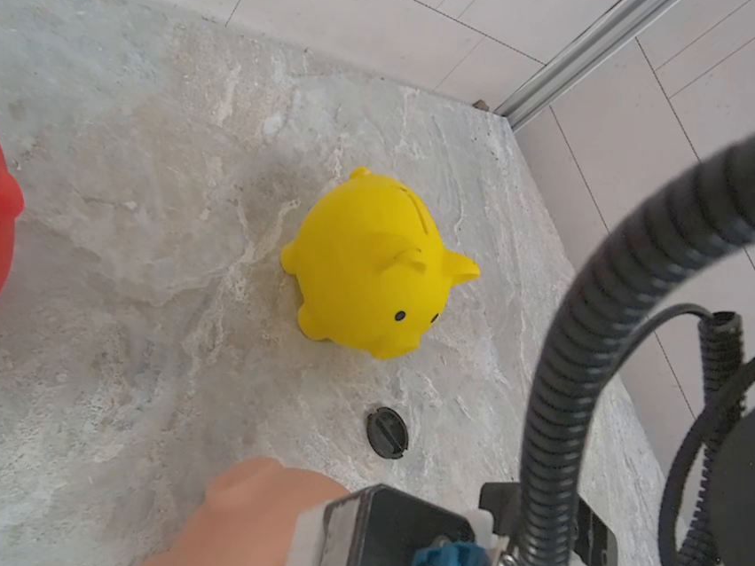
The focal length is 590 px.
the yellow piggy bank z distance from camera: 37.3 centimeters.
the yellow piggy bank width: 10.8 centimeters.
